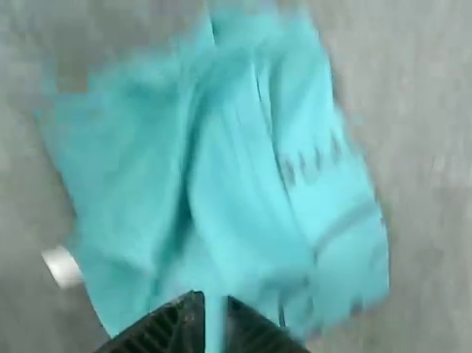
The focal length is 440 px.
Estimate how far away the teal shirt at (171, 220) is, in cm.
22.3
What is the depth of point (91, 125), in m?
0.203
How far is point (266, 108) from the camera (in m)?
0.209
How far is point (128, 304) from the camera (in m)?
0.214
